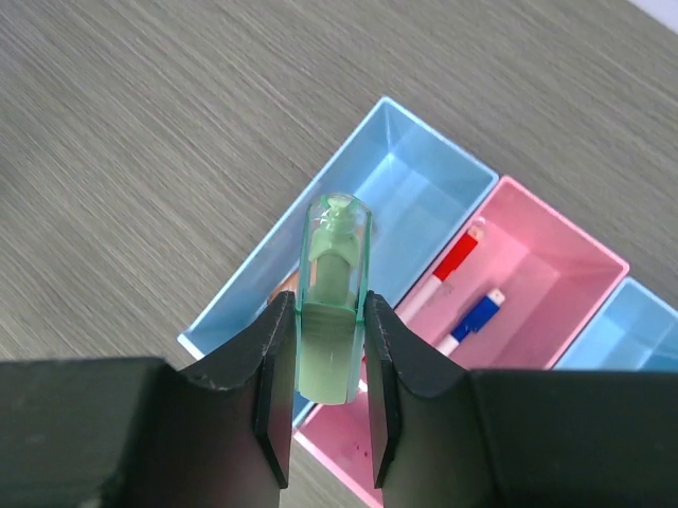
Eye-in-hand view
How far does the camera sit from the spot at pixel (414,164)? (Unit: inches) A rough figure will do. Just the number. 11
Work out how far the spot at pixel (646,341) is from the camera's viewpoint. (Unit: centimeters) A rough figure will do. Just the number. 24
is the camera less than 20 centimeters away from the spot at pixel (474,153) No.
